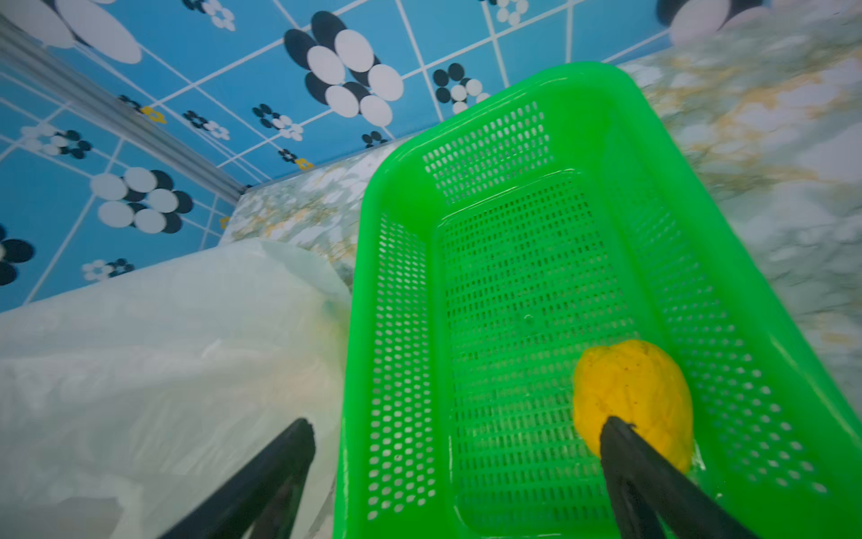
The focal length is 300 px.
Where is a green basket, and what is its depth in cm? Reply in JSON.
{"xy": [546, 236], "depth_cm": 31.3}
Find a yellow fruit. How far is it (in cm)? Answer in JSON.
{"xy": [630, 382], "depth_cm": 17.6}
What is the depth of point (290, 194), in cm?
60.2
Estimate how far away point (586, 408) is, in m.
0.19
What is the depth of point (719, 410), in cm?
18.4
